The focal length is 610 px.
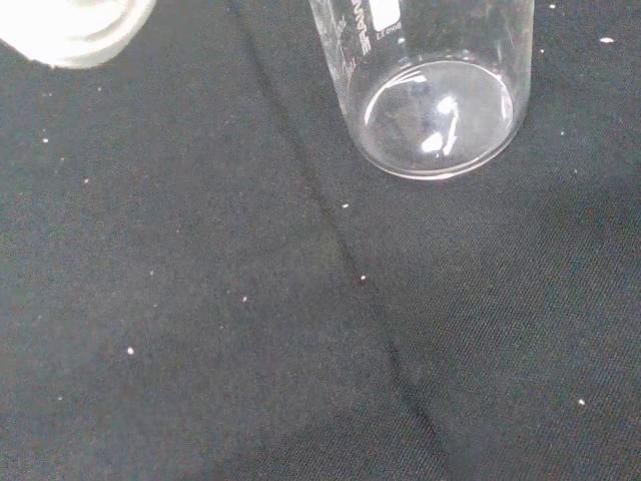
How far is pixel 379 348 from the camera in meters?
0.180

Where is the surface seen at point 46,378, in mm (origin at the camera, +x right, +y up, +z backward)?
(-89, -44, -199)

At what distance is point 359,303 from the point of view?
19.0 cm

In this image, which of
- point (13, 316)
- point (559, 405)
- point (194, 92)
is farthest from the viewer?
point (194, 92)

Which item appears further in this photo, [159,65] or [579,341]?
[159,65]

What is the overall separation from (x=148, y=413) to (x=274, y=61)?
15.5 centimetres

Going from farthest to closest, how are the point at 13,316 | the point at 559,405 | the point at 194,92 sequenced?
the point at 194,92, the point at 13,316, the point at 559,405

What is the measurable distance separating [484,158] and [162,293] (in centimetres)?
11.8

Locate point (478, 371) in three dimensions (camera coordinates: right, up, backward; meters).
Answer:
(0.043, -0.036, -0.170)

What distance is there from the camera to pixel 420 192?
0.684ft

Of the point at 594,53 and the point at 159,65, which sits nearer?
the point at 594,53

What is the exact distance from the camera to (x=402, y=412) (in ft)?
0.552

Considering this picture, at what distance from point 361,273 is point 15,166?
0.531ft

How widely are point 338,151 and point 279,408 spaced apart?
98mm

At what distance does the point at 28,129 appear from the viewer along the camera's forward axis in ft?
0.898

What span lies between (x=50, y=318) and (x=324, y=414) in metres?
0.105

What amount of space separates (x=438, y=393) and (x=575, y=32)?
15.2cm

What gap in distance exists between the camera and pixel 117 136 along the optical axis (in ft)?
0.848

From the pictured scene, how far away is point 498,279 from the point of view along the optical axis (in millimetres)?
185

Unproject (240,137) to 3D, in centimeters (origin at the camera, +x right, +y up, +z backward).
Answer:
(-3.3, 4.1, -24.2)

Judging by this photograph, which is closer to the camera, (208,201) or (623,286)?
(623,286)

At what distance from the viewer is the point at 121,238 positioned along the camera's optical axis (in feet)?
0.741

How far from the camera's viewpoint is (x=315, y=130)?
236mm
